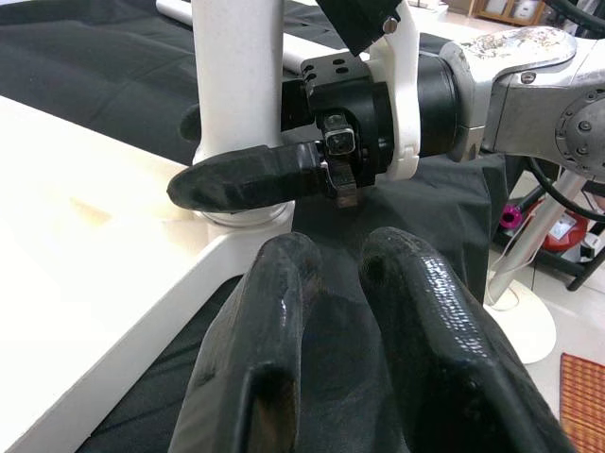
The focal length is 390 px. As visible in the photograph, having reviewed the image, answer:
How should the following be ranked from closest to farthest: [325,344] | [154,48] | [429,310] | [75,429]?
[429,310]
[75,429]
[325,344]
[154,48]

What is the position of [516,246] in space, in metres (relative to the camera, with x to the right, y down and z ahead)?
(0.489, 0.053, 0.883)

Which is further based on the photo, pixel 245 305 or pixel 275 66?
pixel 275 66

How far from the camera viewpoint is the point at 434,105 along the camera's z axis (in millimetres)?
173

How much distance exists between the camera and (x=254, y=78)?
15.3 centimetres

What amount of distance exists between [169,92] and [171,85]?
0.044ft

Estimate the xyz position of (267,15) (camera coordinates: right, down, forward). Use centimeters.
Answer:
(-1.4, -7.8, 14.3)

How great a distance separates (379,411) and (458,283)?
11.3 cm

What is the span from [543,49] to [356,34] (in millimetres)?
90

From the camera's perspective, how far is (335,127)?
0.511 feet

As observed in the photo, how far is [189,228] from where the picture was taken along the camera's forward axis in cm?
21.2

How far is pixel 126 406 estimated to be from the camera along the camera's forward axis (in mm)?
148

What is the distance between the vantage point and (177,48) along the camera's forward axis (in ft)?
1.323

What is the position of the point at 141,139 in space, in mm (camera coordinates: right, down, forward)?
(-114, -59, 264)

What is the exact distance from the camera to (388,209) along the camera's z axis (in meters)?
0.257

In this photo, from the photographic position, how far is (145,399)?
0.151 m

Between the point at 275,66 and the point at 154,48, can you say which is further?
the point at 154,48

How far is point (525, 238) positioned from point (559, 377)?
0.345 meters

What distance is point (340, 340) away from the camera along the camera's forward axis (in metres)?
0.181

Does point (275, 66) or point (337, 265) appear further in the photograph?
point (337, 265)

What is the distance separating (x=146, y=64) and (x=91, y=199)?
20.2cm

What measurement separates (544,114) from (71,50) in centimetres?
42.5

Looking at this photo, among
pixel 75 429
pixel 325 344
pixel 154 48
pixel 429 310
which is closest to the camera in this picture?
pixel 429 310
